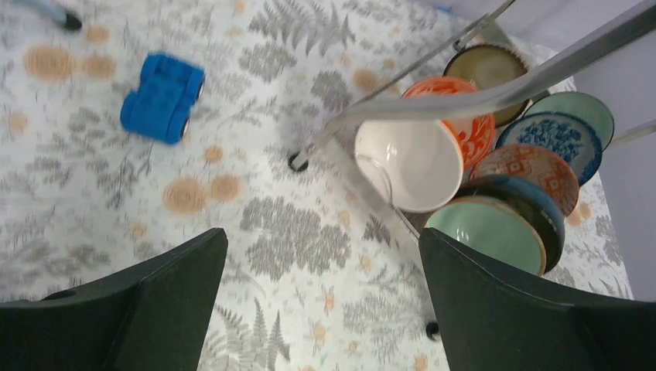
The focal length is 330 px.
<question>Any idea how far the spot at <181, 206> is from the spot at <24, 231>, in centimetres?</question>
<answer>12.4 cm</answer>
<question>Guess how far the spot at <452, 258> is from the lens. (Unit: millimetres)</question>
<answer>112 mm</answer>
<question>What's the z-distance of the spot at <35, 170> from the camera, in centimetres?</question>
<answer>29.5 cm</answer>
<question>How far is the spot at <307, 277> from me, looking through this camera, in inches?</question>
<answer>14.3 in</answer>
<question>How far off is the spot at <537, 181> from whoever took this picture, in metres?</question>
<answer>0.338 m</answer>
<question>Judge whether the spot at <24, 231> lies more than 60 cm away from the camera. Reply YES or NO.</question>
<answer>NO</answer>
